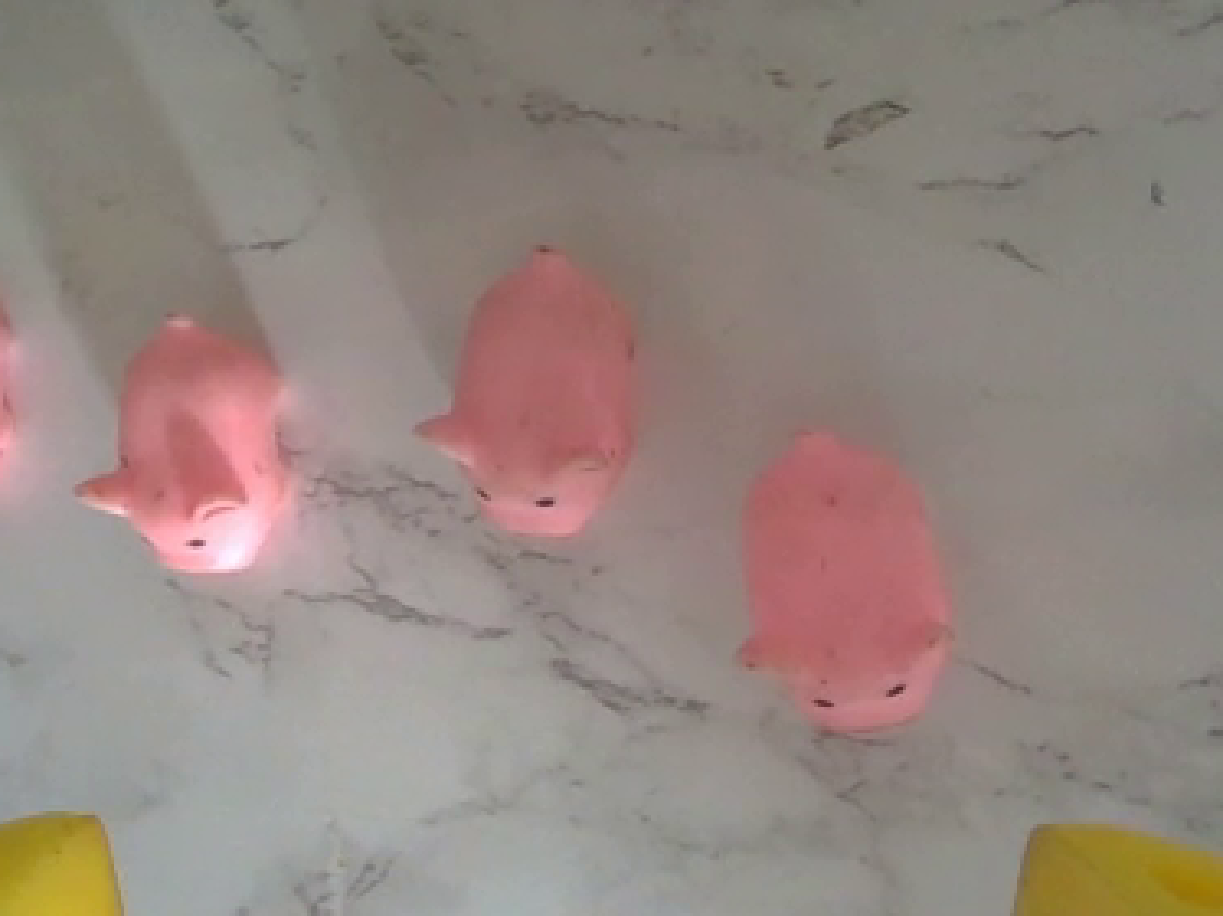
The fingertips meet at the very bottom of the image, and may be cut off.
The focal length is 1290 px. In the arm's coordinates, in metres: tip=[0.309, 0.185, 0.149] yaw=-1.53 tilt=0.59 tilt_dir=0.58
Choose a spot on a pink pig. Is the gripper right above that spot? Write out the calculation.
Pink pig: pixel (845, 583)
Where the gripper would land: (805, 673)
Offset right in the image: about 0.007 m
Offset up in the image: about 0.014 m
Image right, in the arm's axes = (cos(yaw), sin(yaw)) = (cos(-1.53), sin(-1.53)) = (0.041, -0.999)
Image up, in the arm's axes = (-sin(yaw), cos(yaw)) = (0.999, 0.041)
Move = offset right * image right + offset up * image up = 0.007 * (0.041, -0.999) + 0.014 * (0.999, 0.041) = (0.014, -0.006) m
Target = tip + move = (0.309, 0.185) + (0.014, -0.006) = (0.323, 0.179) m
Length of the move = sqrt(0.014^2 + (-0.006)^2) = 0.015 m
Lined up (within 0.02 m)? 0.015 < 0.02, so yes
